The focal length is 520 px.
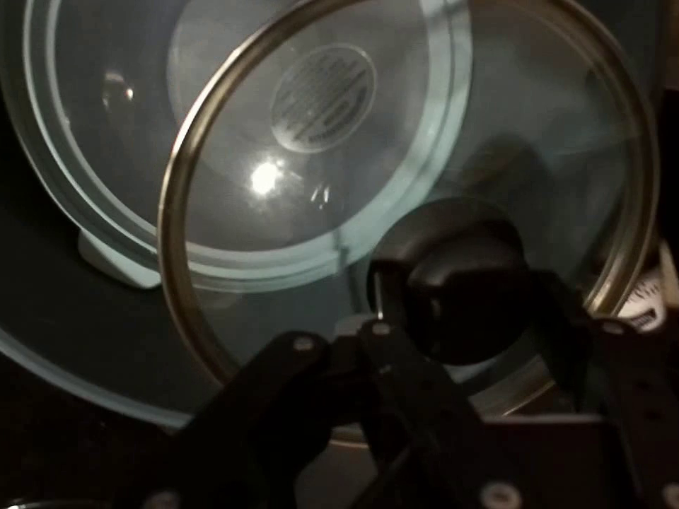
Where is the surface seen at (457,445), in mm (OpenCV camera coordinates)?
(18, 29, 78)

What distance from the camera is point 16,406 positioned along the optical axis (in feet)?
1.005

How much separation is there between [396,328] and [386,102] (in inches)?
4.01

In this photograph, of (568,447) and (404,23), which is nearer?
(568,447)

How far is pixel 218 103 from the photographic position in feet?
0.564

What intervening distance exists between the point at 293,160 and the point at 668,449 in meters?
0.153

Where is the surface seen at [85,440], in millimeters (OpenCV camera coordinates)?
(-152, 112, 324)

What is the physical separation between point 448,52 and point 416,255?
7.9 centimetres

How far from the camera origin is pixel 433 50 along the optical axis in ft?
0.612

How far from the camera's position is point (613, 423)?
91 mm

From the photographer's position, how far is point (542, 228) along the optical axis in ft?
0.684

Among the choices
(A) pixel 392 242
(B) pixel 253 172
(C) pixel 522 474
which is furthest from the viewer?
(B) pixel 253 172

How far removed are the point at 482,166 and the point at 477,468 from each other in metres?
0.149

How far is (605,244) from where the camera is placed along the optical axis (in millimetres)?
210

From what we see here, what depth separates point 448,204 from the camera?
0.550 feet

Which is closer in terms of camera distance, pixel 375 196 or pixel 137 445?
pixel 375 196

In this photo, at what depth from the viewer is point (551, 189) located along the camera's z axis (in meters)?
0.204

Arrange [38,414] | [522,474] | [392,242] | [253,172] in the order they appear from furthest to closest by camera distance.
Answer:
[38,414] > [253,172] > [392,242] > [522,474]

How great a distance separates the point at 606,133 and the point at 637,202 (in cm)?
3.2

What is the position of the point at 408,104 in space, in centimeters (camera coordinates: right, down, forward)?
(2.6, -5.7, 19.6)

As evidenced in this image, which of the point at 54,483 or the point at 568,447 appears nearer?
the point at 568,447

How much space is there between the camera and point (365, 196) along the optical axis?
0.204 metres

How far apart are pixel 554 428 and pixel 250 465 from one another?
0.054m
